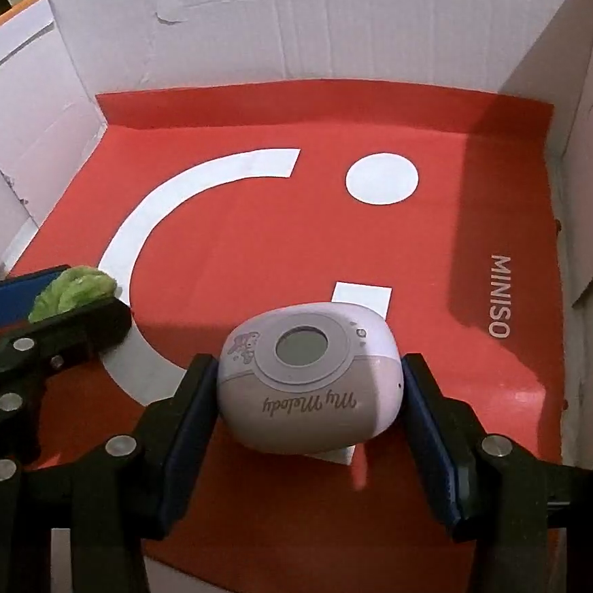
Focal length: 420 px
> Copying the photo's arrangement of the pink round gadget and the green plush toy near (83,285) onto a shelf, which side would the green plush toy occupy, left or right?
left
> From which side of the photo should a sideways-moving cover start so that the green plush toy stays visible longer than the pink round gadget, right or left?
right
> With a dark bar growing down from the image's top, would the green plush toy stay uncovered longer than the pink round gadget?
no
